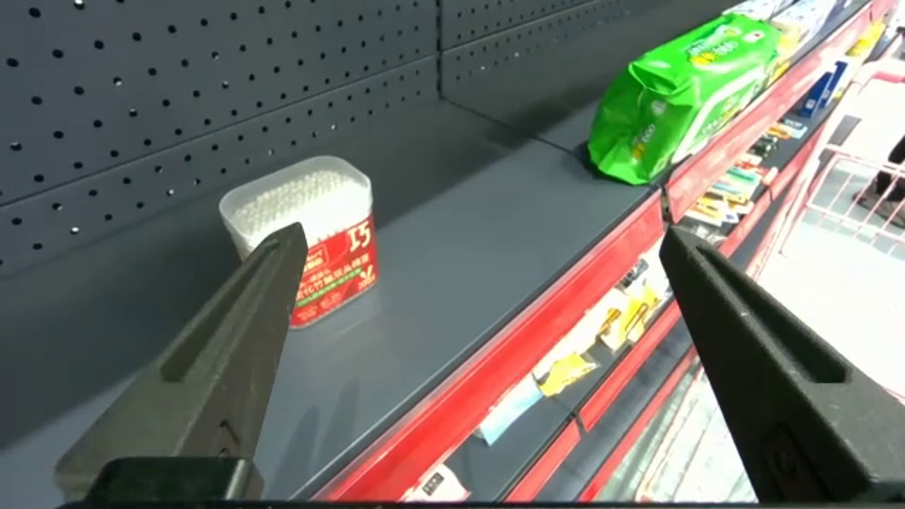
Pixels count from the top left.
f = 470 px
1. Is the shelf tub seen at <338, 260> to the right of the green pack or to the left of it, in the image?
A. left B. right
A
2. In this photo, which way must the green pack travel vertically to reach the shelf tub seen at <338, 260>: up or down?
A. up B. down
B
